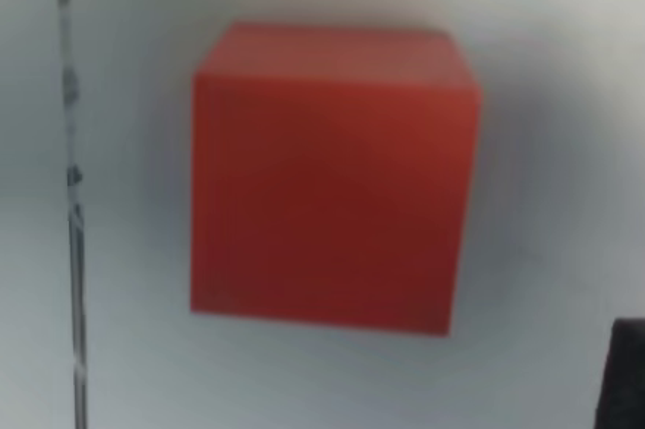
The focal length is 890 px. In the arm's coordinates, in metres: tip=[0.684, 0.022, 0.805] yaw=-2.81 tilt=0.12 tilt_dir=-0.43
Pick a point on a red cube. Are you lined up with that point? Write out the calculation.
Red cube: pixel (333, 179)
Where the gripper would land: (273, 311)
Gap right in the picture ≈ 0.009 m
Gap up in the picture ≈ 0.021 m
Picture right, in the arm's axes = (cos(yaw), sin(yaw)) = (cos(-2.81), sin(-2.81)) = (-0.946, -0.326)
Picture up, in the arm's axes = (-sin(yaw), cos(yaw)) = (0.326, -0.946)
Move = gap right · picture right + gap up · picture up = 0.009 · (-0.946, -0.326) + 0.021 · (0.326, -0.946) = (-0.002, -0.023) m
New position = tip + move = (0.684, 0.022) + (-0.002, -0.023) = (0.682, -0.001) m
Distance to move = √((-0.002)² + (-0.023)²) = 0.023 m
Lined up (within 0.02 m)? 0.023 ≥ 0.02, so no
